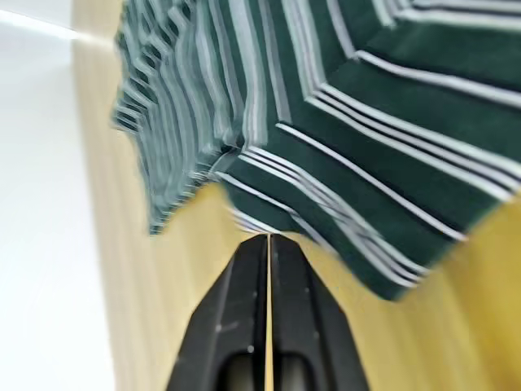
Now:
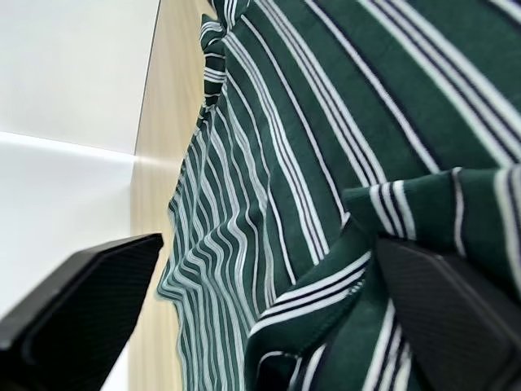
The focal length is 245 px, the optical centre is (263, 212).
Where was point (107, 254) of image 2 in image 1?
on the gripper
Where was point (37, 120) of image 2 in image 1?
out of view
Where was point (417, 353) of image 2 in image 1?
on the gripper
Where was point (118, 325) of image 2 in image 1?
on the gripper
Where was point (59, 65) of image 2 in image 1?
out of view
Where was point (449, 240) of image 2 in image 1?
on the gripper
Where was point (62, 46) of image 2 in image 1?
out of view
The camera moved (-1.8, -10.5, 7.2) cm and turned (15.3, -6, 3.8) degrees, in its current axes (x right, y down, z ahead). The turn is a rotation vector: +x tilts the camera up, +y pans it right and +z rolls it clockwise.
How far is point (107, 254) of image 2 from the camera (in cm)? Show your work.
Match in image 1: it moves with the camera, so can't triangulate
Depth ≈ 6.4 cm
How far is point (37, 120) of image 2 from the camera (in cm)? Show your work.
Match in image 1: out of view, so can't triangulate
Depth ≈ 71.7 cm
